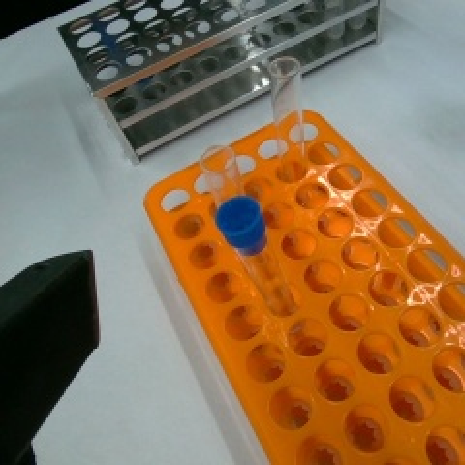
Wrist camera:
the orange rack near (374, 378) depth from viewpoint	18 cm
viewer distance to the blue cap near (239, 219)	14 cm
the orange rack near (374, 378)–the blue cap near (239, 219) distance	9 cm
